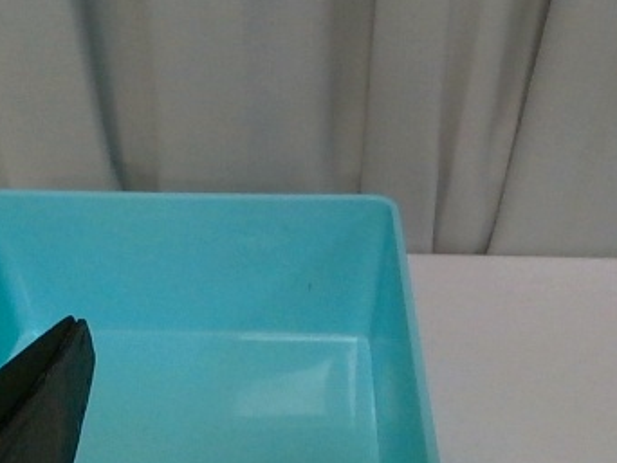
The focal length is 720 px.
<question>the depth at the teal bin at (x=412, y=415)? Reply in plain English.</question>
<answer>11.7in, roughly.</answer>
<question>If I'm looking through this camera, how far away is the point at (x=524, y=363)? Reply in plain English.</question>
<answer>Somewhere near 17.7in.</answer>
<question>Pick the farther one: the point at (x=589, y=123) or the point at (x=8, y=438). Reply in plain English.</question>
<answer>That would be the point at (x=589, y=123).</answer>
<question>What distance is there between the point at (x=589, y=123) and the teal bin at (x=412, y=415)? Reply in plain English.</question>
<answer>roughly 9.8in</answer>
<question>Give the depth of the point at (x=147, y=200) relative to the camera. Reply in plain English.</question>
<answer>16.0in or so.</answer>
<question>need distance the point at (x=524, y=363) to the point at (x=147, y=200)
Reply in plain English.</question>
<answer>Around 9.7in.</answer>
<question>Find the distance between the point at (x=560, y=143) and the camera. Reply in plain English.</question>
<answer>Looks like 18.2in.</answer>
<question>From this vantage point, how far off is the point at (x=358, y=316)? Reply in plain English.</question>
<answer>Its depth is about 17.8in.</answer>
